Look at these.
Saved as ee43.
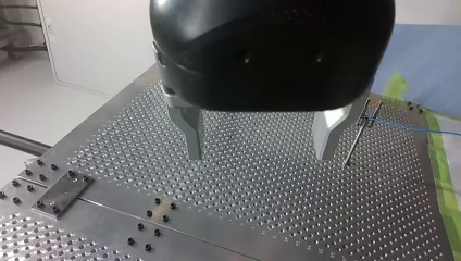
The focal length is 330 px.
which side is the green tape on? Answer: right
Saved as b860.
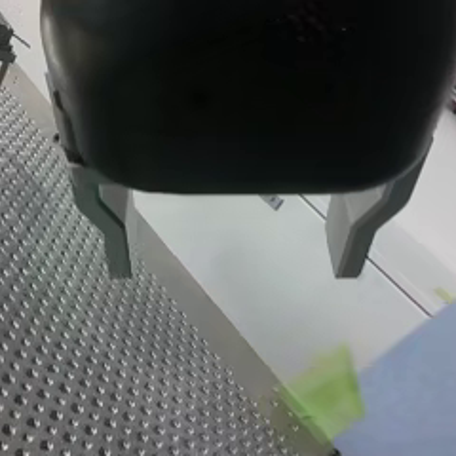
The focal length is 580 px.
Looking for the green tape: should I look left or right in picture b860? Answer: right
